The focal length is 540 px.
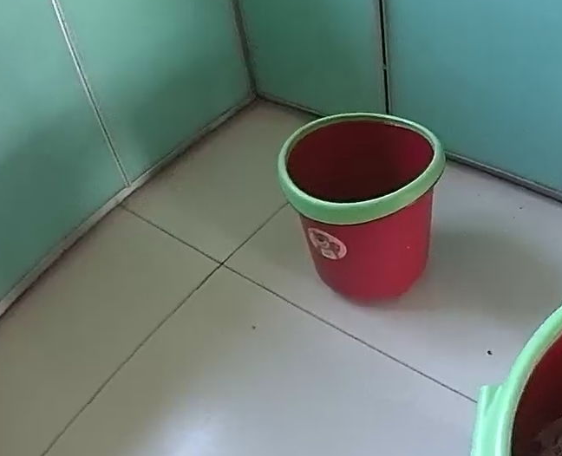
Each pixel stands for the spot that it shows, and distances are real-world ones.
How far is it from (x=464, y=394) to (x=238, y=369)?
0.37m

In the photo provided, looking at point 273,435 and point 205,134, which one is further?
point 205,134

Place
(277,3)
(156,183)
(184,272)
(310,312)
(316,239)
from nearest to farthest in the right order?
(316,239) < (310,312) < (184,272) < (277,3) < (156,183)

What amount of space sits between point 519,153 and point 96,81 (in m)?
0.87

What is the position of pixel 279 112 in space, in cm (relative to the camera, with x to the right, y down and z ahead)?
(-1.0, -30.8, 140.3)

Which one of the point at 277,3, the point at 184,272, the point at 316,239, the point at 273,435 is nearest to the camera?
the point at 273,435

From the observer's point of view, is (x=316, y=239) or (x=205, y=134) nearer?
(x=316, y=239)

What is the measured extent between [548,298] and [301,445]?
18.84 inches

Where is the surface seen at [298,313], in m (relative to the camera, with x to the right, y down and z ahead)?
(0.030, 0.146, 0.908)

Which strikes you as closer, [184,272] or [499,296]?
[499,296]

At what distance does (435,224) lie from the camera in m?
0.99

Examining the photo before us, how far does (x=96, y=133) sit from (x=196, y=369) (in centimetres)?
56.8

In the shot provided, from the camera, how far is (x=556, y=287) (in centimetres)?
82.5

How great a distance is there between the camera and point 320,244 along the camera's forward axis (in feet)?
2.69

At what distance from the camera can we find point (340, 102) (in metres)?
1.22

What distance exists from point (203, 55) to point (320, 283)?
0.66 m

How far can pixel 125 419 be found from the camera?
830mm

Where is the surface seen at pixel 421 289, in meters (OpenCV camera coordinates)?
(0.241, 0.105, 0.887)

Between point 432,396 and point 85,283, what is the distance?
0.74 meters

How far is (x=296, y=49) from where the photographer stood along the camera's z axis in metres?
1.20

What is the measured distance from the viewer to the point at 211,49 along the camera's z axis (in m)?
1.26

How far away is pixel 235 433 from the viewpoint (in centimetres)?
77.1

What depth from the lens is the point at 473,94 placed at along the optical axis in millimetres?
945
